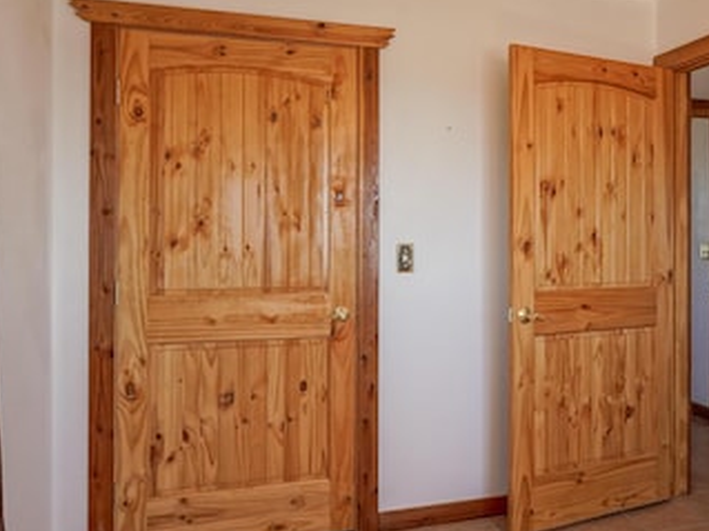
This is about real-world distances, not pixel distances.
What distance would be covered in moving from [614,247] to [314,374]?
1.36m

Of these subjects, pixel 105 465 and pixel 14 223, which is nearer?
pixel 14 223

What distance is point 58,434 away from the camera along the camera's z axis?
8.84ft

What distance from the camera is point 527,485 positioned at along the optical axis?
108 inches

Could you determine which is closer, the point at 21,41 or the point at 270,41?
the point at 21,41

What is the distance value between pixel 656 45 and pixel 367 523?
2.52 metres

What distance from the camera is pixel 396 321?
2892mm

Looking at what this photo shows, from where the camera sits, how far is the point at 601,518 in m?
2.91

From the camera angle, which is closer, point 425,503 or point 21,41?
point 21,41

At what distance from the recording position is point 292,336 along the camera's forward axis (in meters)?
2.81

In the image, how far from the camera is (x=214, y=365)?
2767 mm

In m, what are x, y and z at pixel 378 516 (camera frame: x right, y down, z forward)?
(0.12, 1.02, 2.90)

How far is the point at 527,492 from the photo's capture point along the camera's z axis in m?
2.75

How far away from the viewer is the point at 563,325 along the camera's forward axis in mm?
2755

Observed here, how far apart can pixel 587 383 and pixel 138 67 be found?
7.14 feet

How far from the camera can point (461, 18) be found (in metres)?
2.89

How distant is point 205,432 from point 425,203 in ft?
4.08

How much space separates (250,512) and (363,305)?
2.94 feet

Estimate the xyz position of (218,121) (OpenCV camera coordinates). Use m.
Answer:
(-0.51, -0.56, 2.70)

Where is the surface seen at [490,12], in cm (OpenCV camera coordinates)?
(61, -113, 291)

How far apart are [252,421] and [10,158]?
1306 mm
